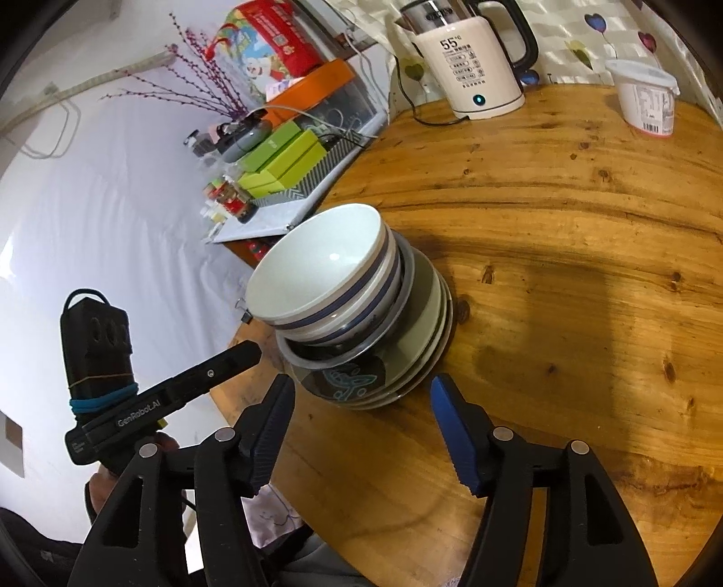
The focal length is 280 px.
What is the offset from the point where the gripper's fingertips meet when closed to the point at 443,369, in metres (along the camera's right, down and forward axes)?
(0.059, 0.010, 0.067)

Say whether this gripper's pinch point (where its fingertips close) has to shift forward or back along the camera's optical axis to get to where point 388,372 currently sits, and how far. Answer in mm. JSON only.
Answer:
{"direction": "forward", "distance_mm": 55}

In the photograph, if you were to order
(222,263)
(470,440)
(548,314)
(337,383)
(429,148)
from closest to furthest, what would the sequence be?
(470,440) → (548,314) → (337,383) → (429,148) → (222,263)

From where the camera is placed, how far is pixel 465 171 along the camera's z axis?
11.91 inches

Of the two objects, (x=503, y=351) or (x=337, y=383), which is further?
(x=337, y=383)

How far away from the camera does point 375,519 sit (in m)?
0.156

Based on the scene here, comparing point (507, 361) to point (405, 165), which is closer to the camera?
point (507, 361)

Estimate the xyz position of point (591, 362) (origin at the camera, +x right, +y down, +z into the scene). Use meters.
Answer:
(0.148, 0.036, 0.131)

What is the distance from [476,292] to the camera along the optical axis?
0.213 meters

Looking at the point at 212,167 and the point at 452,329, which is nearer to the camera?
the point at 452,329

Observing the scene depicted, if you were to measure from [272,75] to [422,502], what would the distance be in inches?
34.11

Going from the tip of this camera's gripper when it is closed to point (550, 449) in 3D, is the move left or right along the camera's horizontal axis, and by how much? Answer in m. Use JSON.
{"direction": "right", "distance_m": 0.057}

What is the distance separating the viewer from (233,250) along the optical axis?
111.4 cm

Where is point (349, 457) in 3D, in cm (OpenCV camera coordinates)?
(-1.0, 12.0, 19.7)

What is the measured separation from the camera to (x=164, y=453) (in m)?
0.063

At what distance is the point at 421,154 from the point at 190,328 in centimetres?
113.0

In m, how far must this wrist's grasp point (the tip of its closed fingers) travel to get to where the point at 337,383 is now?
0.081

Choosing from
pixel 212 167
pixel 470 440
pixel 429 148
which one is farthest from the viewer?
pixel 212 167

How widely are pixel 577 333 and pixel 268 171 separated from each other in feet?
1.969

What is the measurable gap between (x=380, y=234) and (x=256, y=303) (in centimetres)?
9.5

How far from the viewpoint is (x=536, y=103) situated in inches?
11.95

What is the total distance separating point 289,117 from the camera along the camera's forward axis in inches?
23.65

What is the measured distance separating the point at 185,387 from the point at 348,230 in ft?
0.521

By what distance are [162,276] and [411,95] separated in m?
1.099

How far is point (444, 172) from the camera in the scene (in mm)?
325

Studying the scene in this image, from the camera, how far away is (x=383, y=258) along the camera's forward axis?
163 millimetres

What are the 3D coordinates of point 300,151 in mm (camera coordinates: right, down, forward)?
(-136, -349, 546)
